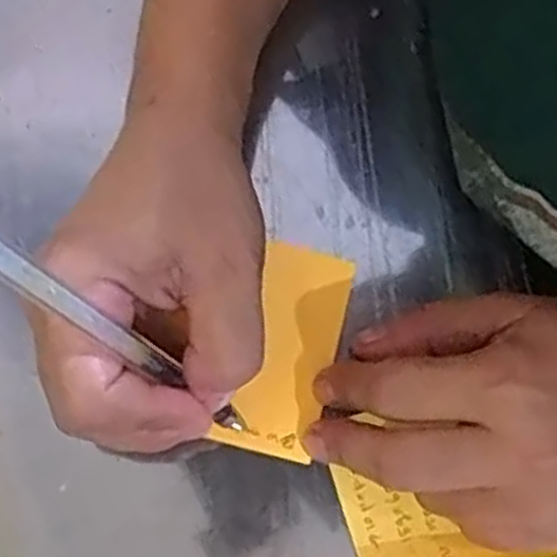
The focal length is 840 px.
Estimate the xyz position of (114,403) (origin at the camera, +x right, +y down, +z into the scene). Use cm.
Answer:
(-4.7, 3.6, 24.0)

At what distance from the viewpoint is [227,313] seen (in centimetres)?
24.9

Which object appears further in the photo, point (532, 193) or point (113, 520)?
point (113, 520)

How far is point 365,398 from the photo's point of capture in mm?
271

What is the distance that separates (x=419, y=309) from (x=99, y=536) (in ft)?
0.445

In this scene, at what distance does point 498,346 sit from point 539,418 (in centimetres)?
2.5

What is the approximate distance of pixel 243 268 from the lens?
0.252 metres

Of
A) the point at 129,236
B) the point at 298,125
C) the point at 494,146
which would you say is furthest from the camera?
the point at 298,125

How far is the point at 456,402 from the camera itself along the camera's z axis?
0.840 feet

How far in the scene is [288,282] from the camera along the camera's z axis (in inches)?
12.29

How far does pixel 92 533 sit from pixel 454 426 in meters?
0.129

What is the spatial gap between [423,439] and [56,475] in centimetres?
12.8

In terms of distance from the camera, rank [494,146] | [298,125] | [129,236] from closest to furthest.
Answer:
[129,236], [494,146], [298,125]

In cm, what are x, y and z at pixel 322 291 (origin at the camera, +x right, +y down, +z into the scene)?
(1.6, 0.5, 31.1)

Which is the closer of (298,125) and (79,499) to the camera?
(79,499)

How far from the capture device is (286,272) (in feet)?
1.028

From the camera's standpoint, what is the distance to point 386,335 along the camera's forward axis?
0.966ft

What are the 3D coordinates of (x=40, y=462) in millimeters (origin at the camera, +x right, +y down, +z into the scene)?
(-82, 64, 292)

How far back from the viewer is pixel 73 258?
0.241 m

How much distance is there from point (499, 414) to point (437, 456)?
0.023 m

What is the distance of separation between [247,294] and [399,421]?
2.46 inches

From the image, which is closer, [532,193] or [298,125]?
[532,193]

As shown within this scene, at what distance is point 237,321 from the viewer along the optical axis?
249 millimetres
